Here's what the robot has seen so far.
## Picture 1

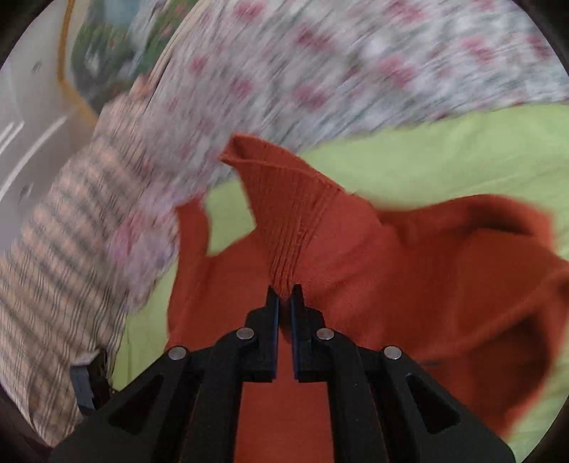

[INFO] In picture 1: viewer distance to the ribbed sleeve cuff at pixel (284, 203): 12.5 centimetres
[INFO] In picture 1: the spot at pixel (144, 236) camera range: 55.8 centimetres
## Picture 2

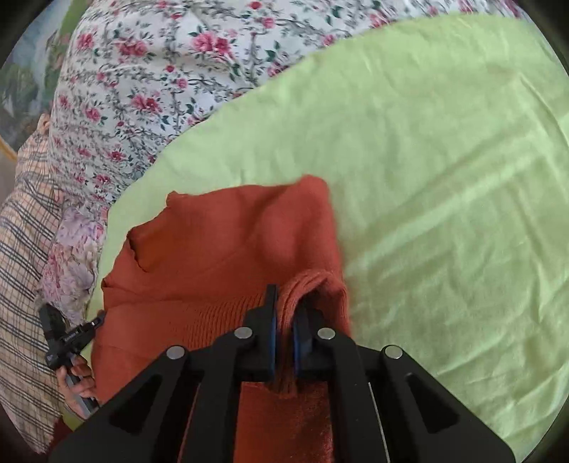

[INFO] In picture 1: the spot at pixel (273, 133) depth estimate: 37.7 centimetres
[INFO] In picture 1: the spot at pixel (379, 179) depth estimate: 25.8 centimetres
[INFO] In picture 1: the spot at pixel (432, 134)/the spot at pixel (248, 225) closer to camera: the spot at pixel (432, 134)
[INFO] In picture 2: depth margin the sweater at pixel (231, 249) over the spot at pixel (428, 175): 7.3 centimetres
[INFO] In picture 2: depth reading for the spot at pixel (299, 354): 7.2 centimetres
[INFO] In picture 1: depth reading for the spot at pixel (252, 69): 26.9 centimetres
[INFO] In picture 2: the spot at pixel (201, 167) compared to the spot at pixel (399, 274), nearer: the spot at pixel (399, 274)
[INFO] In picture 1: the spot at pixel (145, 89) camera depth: 54.1 centimetres
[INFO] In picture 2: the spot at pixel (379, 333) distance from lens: 9.5 centimetres
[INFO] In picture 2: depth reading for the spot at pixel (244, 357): 7.0 centimetres
